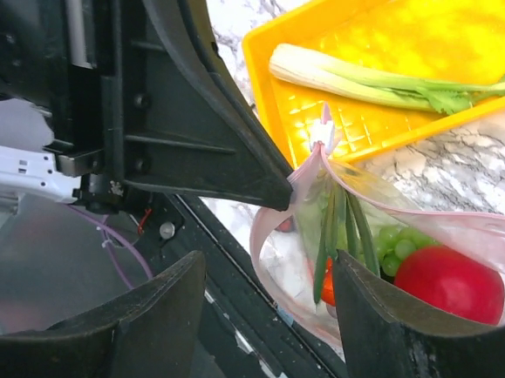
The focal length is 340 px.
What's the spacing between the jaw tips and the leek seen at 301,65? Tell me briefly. Around 41.6 centimetres to the leek seen at 301,65.
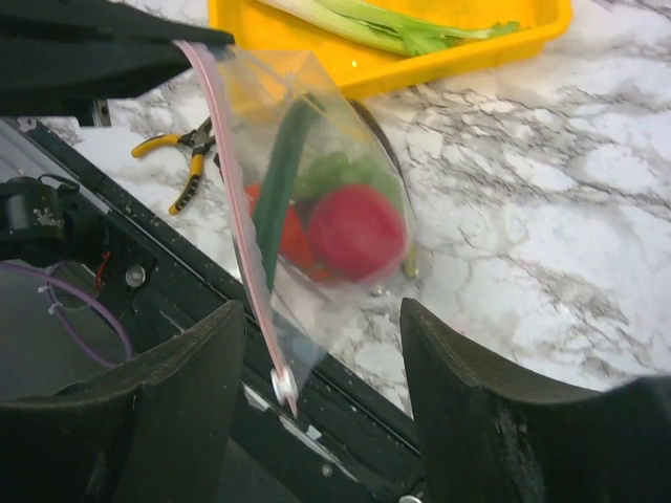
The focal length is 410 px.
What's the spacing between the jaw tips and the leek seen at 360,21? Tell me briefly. Around 42.9 centimetres to the leek seen at 360,21.
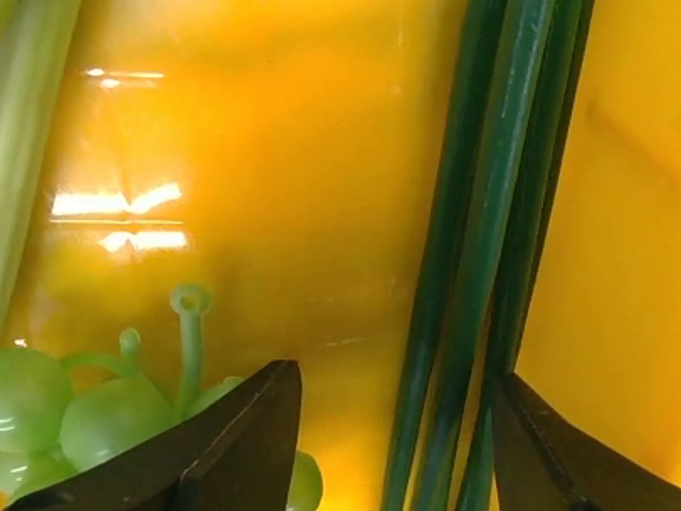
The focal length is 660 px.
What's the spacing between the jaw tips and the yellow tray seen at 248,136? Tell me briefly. Around 6.2 centimetres to the yellow tray seen at 248,136.
